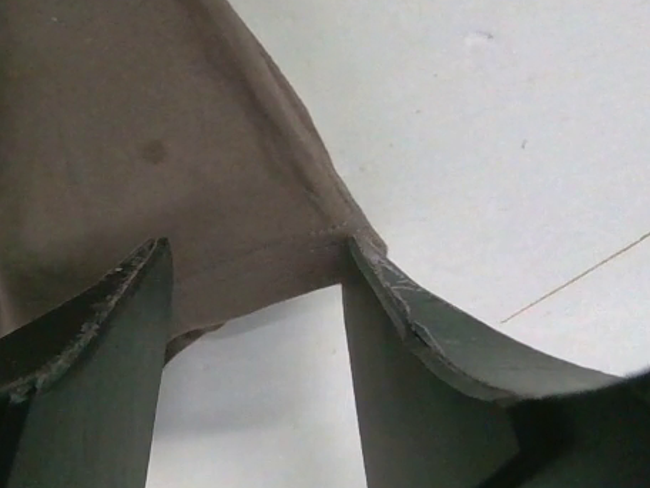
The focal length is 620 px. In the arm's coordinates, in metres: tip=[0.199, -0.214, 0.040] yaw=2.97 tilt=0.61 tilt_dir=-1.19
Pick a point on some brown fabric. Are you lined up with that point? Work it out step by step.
Brown fabric: at (36, 102)
Where the gripper would land, going straight down: (279, 220)
Offset right in the picture ≈ -0.072 m
Offset up in the picture ≈ 0.028 m
Picture right, in the arm's axes = (cos(yaw), sin(yaw)) = (cos(2.97), sin(2.97)) = (-0.985, 0.171)
Picture up, in the arm's axes = (-sin(yaw), cos(yaw)) = (-0.171, -0.985)
Move = offset right * picture right + offset up * picture up = -0.072 * (-0.985, 0.171) + 0.028 * (-0.171, -0.985) = (0.066, -0.040) m
Goal = tip + move = (0.199, -0.214) + (0.066, -0.040) = (0.265, -0.254) m
Distance to move = sqrt(0.066^2 + (-0.040)^2) = 0.077 m
Lined up (within 0.02 m)? 0.077 >= 0.02, so no
